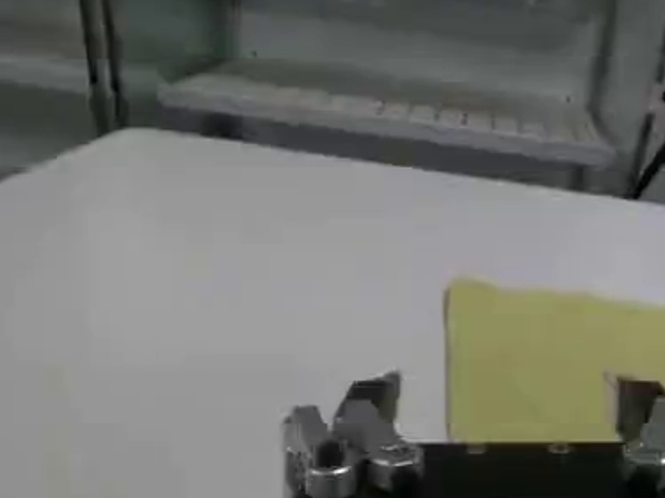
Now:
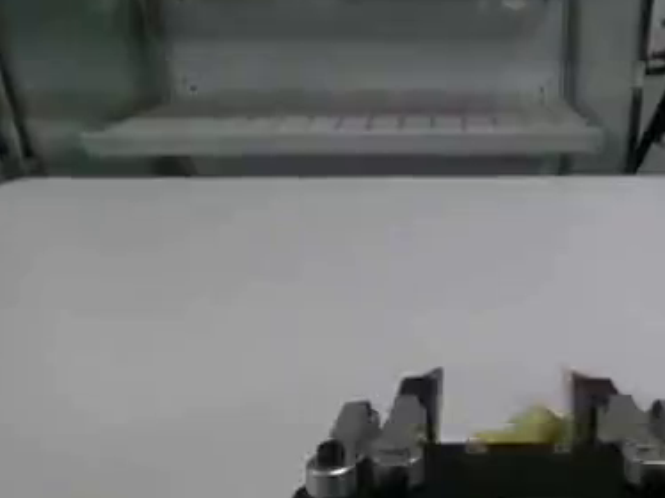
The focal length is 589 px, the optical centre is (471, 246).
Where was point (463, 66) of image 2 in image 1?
[500, 68]
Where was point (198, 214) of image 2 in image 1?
[270, 176]
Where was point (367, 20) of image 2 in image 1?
[419, 14]
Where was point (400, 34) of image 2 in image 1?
[448, 31]
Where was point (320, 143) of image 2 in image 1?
[364, 122]
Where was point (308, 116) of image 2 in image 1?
[355, 96]
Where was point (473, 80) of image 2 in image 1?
[508, 83]
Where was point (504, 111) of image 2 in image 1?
[530, 116]
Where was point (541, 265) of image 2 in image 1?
[529, 257]
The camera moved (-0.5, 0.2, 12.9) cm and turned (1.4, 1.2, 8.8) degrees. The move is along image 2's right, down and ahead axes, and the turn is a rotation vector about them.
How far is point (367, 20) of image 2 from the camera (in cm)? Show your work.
Match in image 1: (419, 14)
Lens distortion: small
Corrected for the turn = (419, 14) rotated by (-1.4, -1.2, -8.8) degrees = (374, 41)
Parallax in y = 41 − 20 = 21 px
Pixels from centre = 41 − 246 = -205 px
Depth = (focal length × move down − pixels from centre × move ahead) ÷ parallax = (589 × 0.2 − (-205) × 12.9) ÷ 21 = (117.8 − (-2644.5)) ÷ 21 = 2762.3 ÷ 21 = 131.5 cm
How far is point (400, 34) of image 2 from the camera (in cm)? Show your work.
Match in image 1: (448, 31)
Lens distortion: small
Corrected for the turn = (448, 31) rotated by (-1.4, -1.2, -8.8) degrees = (405, 54)
Parallax in y = 54 − 34 = 20 px
Pixels from centre = 54 − 246 = -192 px
Depth = (focal length × move down − pixels from centre × move ahead) ÷ parallax = (589 × 0.2 − (-192) × 12.9) ÷ 20 = (117.8 − (-2476.8)) ÷ 20 = 2594.6 ÷ 20 = 129.7 cm
